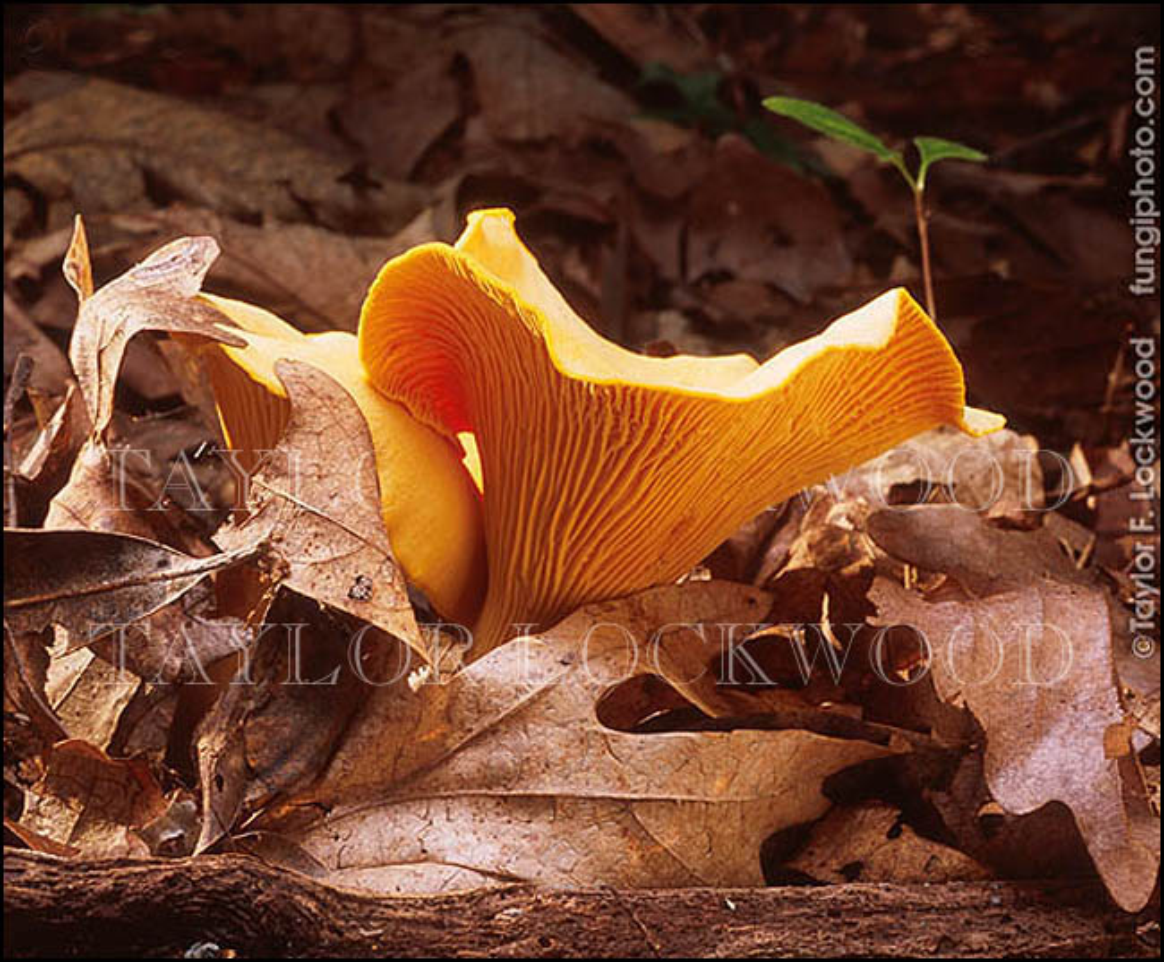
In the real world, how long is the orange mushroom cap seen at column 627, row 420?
Measured end to end, the orange mushroom cap seen at column 627, row 420 is approximately 8.0 centimetres.
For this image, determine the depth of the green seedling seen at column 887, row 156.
In camera coordinates, the green seedling seen at column 887, row 156 has a depth of 28.8 centimetres.
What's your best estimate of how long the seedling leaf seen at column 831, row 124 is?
The overall length of the seedling leaf seen at column 831, row 124 works out to 2.3 centimetres.
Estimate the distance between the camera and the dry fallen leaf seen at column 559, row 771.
The camera sees the dry fallen leaf seen at column 559, row 771 at a depth of 21.7 centimetres.
